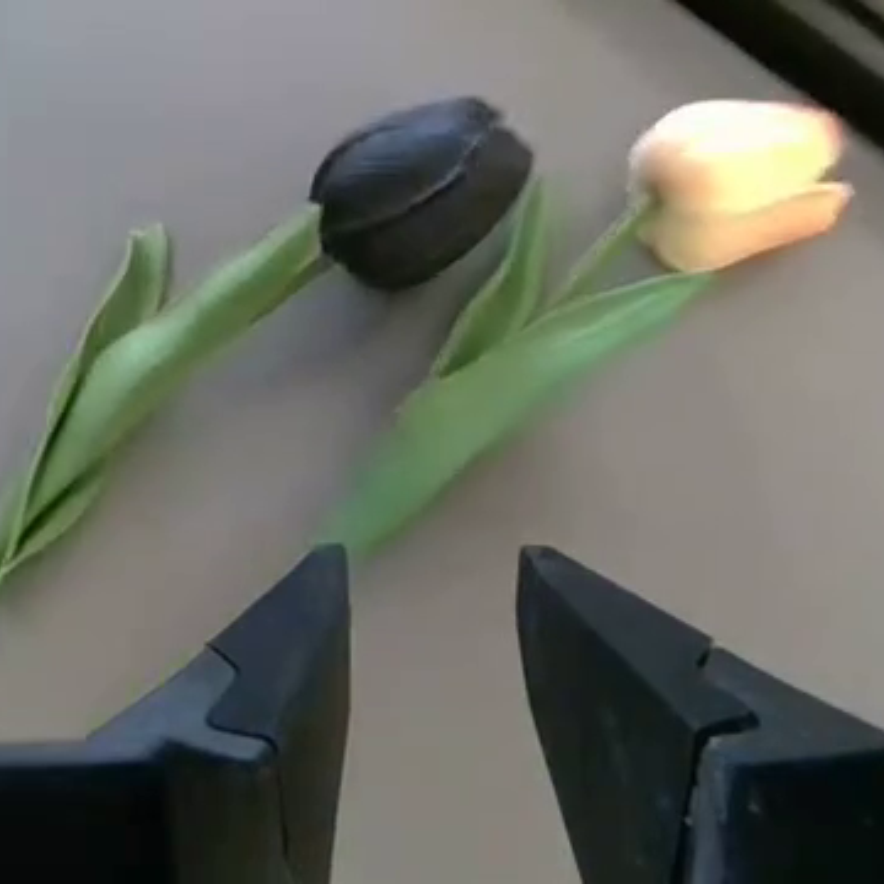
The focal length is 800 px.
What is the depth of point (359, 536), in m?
0.169
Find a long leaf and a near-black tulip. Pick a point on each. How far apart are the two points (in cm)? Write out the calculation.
Long leaf: at (472, 406), depth ≈ 16.3 cm
Near-black tulip: at (418, 182), depth ≈ 15.8 cm
Gap in the image plane ≈ 4.5 cm
Depth gap = 16.3 − 15.8 = 0.5 cm
Straight-line distance = √(gap in the image plane² + depth gap²) = √(4.5² + 0.5²) = 4.5 cm
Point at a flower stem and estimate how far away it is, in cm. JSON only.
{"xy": [615, 236], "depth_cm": 17.7}
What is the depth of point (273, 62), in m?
0.194
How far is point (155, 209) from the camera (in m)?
0.188
